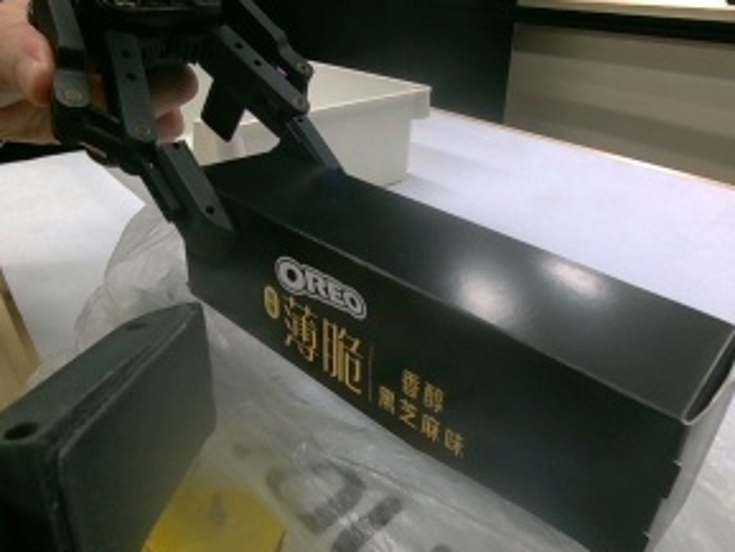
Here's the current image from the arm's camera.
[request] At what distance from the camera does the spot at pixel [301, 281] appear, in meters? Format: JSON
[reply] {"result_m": 0.179}
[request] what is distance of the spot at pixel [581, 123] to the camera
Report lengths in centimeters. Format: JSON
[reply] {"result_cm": 157.7}
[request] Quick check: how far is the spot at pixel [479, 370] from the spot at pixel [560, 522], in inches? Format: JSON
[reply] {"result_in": 1.7}
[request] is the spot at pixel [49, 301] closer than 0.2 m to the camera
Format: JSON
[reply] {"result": false}
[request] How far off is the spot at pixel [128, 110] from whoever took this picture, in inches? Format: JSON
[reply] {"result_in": 7.8}
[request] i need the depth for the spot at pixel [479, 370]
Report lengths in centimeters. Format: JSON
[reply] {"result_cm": 13.9}
